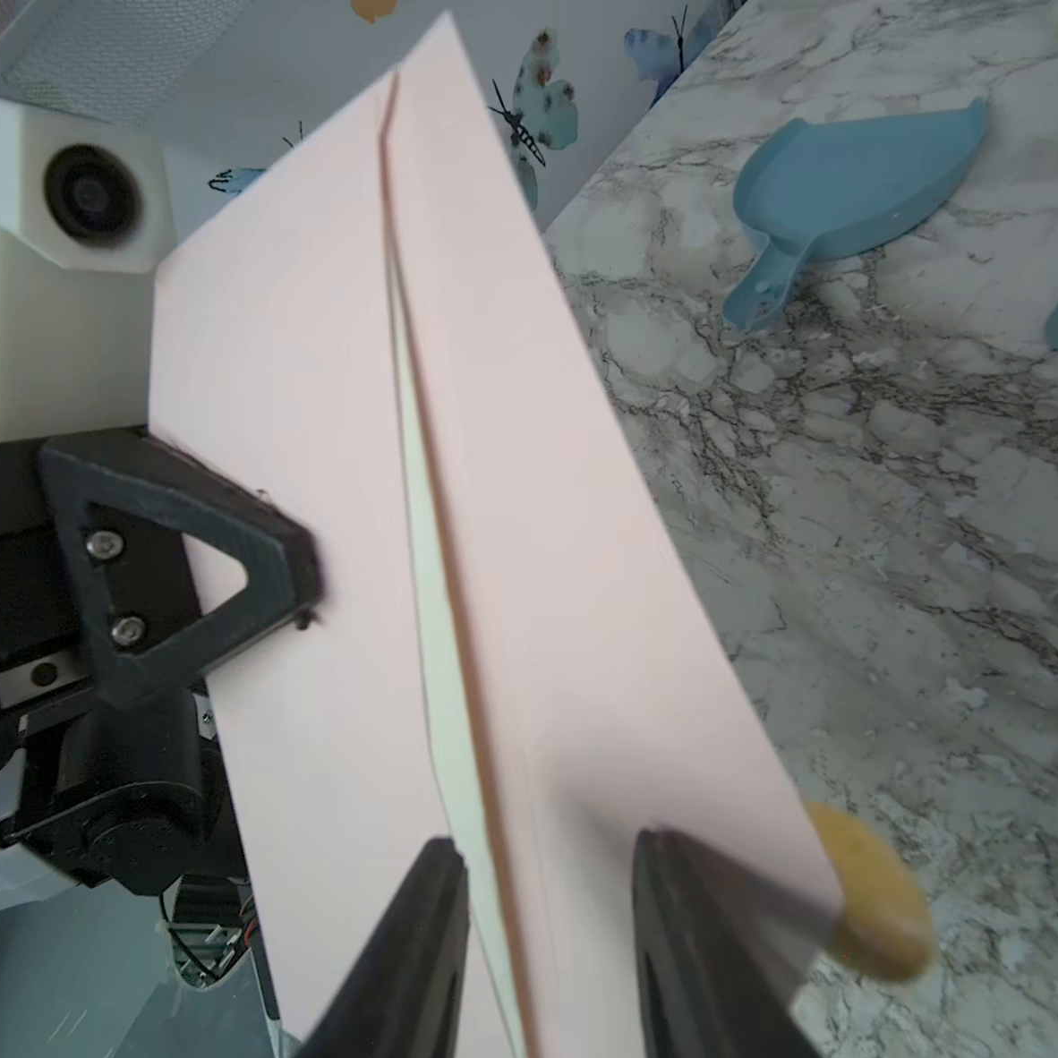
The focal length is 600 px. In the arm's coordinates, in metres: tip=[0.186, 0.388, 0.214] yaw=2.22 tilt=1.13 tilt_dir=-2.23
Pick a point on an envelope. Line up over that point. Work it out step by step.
Envelope: at (504, 695)
Where the gripper would land: (777, 939)
Error right in the picture ≈ -0.002 m
Error up in the picture ≈ 0.025 m
Picture right, in the arm's axes = (cos(yaw), sin(yaw)) = (cos(2.22), sin(2.22)) = (-0.605, 0.797)
Picture up, in the arm's axes = (-sin(yaw), cos(yaw)) = (-0.797, -0.605)
Move = error right × picture right + error up × picture up = -0.002 × (-0.605, 0.797) + 0.025 × (-0.797, -0.605) = (-0.019, -0.017) m
Goal = tip + move = (0.186, 0.388) + (-0.019, -0.017) = (0.167, 0.371) m
Distance to move = √((-0.019)² + (-0.017)²) = 0.025 m
Lined up before the move (within 0.02 m)? 0.025 ≥ 0.02, so no
